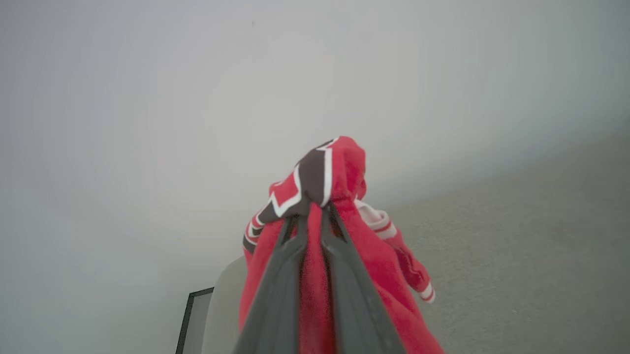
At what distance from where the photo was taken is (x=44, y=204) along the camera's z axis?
48.2 centimetres

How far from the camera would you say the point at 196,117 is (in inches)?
16.08

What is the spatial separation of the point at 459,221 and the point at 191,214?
54.5 centimetres

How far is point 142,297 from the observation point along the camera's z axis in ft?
2.163

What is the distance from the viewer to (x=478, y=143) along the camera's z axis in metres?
0.500

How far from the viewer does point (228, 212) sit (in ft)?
1.833

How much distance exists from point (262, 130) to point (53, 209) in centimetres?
49.7

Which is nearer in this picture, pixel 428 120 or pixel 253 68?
pixel 253 68

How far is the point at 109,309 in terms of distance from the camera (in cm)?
56.6

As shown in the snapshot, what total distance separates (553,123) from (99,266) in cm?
107.7

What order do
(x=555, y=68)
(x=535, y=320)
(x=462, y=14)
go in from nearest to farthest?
(x=535, y=320), (x=462, y=14), (x=555, y=68)

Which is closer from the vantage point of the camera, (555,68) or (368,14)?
(368,14)

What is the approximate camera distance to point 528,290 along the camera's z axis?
0.292 meters

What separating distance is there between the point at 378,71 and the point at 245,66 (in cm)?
20.7

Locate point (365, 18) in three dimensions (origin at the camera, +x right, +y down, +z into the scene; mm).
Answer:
(73, -218, 339)

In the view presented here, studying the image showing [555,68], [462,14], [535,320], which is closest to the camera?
[535,320]

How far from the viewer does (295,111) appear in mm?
416

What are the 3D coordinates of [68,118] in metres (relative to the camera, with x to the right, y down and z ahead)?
(-0.414, -0.089, 0.390)

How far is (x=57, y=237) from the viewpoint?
0.496 meters

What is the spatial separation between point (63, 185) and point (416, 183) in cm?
75.1

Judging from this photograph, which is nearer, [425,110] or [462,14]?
[462,14]

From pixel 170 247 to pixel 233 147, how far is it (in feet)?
1.233

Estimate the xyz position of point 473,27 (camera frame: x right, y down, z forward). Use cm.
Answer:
(24.4, -22.0, 35.8)
